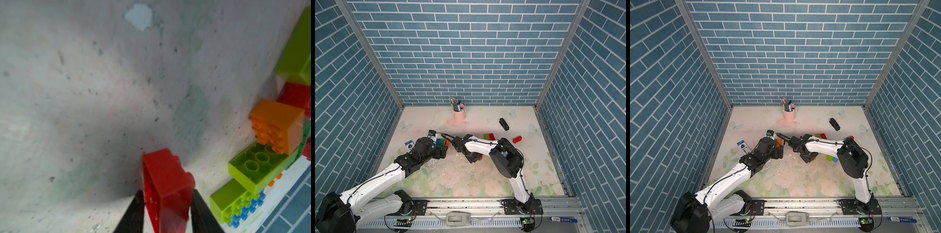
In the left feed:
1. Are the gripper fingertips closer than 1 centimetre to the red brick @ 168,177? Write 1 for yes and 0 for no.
0
